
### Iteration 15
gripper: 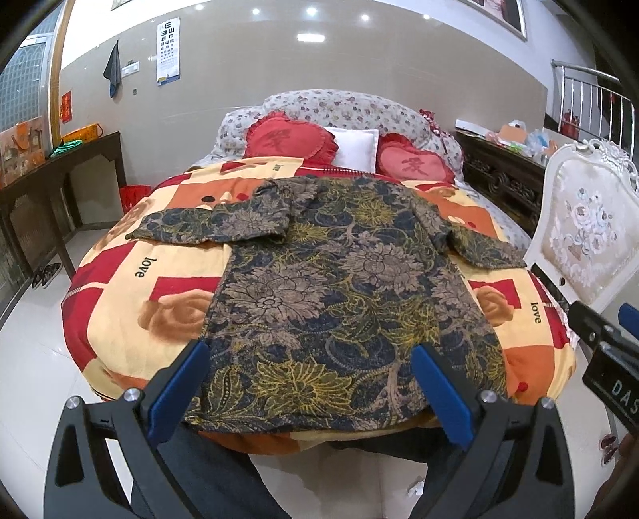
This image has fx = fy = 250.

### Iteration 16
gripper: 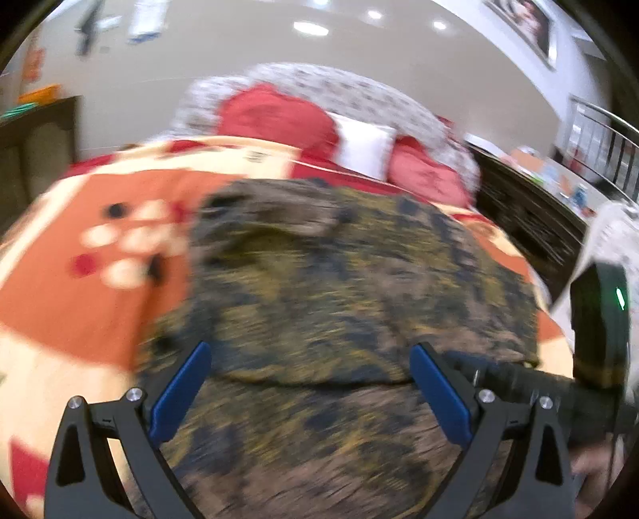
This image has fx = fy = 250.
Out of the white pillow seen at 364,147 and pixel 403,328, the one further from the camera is the white pillow seen at 364,147.
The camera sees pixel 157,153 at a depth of 33.9 cm.
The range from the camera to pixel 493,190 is 98.3 cm.

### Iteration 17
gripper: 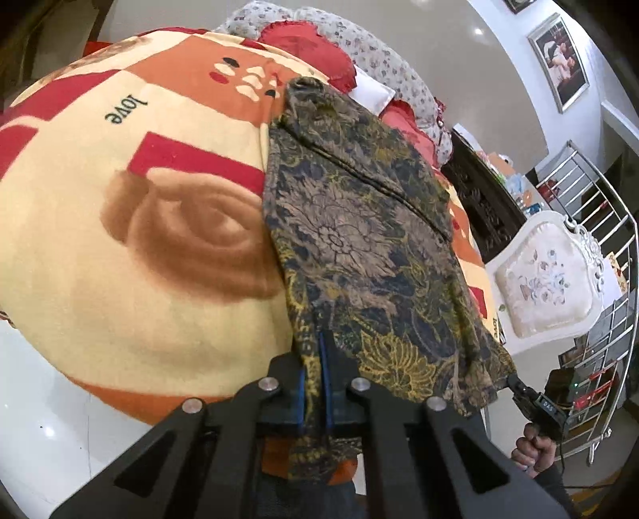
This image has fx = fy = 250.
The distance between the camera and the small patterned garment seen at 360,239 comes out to 23.5 cm.
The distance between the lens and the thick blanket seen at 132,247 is 10.1 cm.
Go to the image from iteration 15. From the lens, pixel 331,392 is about 22.0 cm away.
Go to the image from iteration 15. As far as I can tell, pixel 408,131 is 103.5 cm from the camera.
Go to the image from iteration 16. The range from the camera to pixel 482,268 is 28.5 cm.
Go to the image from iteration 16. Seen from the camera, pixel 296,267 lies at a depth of 22.0 cm.
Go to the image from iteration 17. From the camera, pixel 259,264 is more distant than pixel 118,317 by 6.8 cm.
